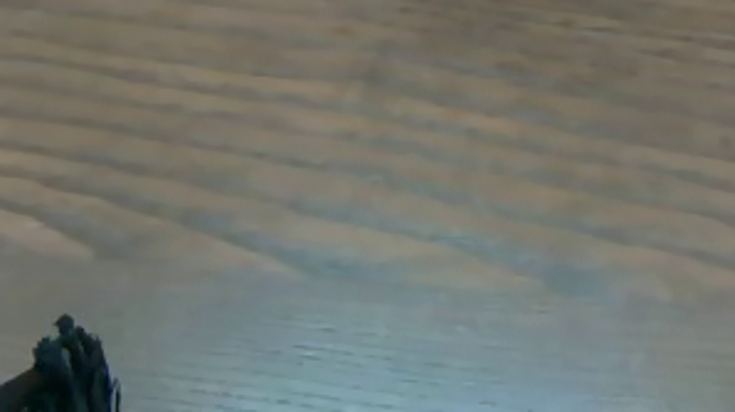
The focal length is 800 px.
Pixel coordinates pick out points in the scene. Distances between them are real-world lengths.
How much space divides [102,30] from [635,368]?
224mm

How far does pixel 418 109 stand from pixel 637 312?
10.5cm

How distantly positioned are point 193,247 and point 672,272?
0.17 meters

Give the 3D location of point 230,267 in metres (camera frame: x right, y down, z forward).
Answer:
(-0.048, 0.021, 0.293)

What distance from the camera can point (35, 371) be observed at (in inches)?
3.68

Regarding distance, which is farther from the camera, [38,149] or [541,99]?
[38,149]

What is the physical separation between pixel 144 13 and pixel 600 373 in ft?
0.68

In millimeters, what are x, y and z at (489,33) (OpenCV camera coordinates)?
(43, -61, 278)

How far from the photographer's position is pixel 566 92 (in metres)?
0.28

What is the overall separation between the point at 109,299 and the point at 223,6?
112 millimetres

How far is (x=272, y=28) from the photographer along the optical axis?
28.7 cm

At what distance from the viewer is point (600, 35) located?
27.4 cm

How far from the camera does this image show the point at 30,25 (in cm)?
29.6

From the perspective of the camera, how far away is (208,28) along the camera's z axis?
28.9 cm

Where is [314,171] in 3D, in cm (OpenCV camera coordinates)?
(-1.8, -1.3, 28.8)

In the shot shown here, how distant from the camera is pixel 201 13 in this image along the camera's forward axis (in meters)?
0.29

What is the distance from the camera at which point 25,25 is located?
0.971ft

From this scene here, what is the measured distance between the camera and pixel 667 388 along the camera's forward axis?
0.28 metres

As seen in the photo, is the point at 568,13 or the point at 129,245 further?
the point at 129,245

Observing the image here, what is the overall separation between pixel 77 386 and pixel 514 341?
8.06 inches
